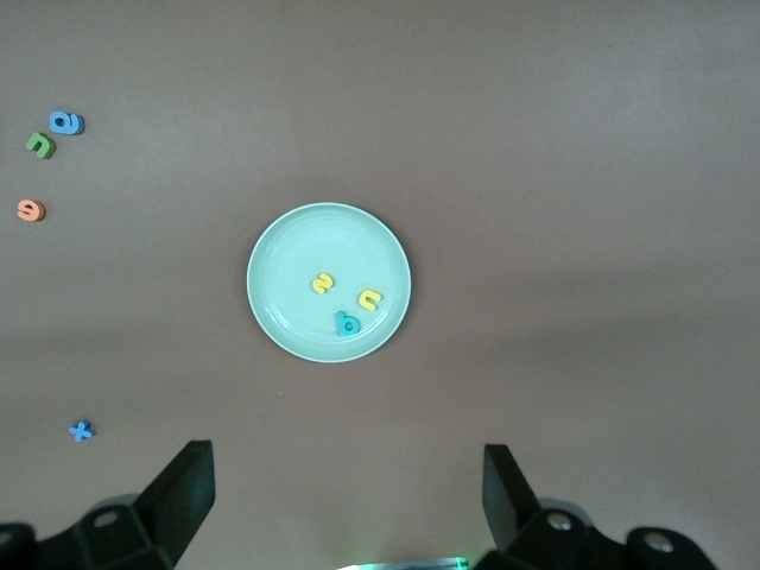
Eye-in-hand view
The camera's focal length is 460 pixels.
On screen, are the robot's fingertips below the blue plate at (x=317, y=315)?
yes

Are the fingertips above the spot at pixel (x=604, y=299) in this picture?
no

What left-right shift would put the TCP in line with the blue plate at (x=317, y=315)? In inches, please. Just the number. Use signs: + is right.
-3

